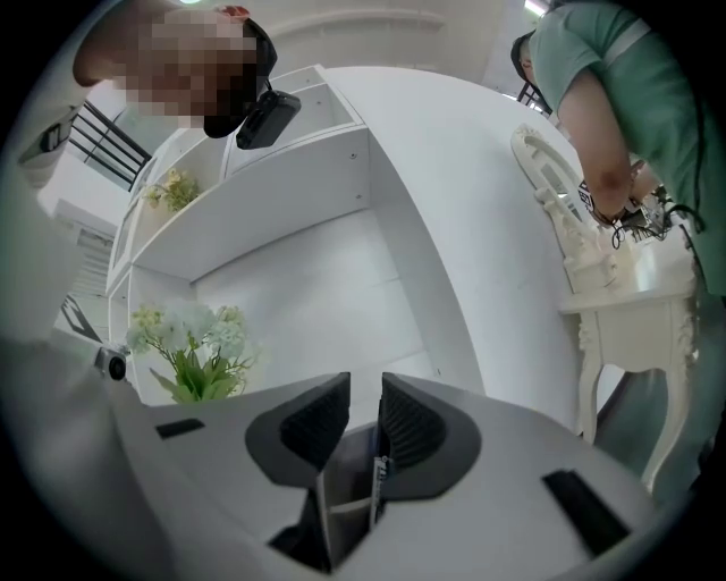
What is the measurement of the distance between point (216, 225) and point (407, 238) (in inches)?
17.26

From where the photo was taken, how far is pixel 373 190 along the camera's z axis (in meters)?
0.377

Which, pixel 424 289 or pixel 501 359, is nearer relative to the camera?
pixel 424 289

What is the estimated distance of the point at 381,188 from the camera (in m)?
0.316

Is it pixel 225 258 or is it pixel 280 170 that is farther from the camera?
pixel 225 258

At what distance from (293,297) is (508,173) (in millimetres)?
941

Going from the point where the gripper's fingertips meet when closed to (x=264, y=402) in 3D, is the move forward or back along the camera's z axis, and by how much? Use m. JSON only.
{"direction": "back", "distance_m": 0.053}

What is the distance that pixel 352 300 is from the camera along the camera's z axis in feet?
1.455

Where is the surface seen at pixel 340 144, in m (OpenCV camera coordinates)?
(-0.046, -0.272, 0.260)

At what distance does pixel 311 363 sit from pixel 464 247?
53.0 centimetres

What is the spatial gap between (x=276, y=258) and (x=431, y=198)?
508 mm

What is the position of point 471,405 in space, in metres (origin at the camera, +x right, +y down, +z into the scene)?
(0.047, 0.051, 0.060)

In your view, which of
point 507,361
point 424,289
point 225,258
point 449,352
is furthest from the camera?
point 225,258

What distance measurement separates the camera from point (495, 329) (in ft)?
1.325

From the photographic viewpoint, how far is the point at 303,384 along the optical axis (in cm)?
8.1

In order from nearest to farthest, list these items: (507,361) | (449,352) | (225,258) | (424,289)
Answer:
1. (449,352)
2. (424,289)
3. (507,361)
4. (225,258)

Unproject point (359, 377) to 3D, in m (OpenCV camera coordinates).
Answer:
(-0.016, 0.215, 0.399)

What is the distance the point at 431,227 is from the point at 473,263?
328 mm

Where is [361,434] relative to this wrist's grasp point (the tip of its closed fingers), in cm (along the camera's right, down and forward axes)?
(0.3, 8.8, 3.3)

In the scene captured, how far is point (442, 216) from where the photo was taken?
0.460 m

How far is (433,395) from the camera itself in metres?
0.072

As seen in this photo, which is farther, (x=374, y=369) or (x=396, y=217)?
(x=374, y=369)

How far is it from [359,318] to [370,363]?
4.68 inches

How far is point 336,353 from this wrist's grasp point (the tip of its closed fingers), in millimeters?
339

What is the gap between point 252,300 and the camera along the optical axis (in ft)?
1.507

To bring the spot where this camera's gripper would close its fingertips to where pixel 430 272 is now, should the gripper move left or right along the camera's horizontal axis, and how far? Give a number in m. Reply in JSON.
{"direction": "right", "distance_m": 0.100}

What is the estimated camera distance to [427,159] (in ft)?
1.643
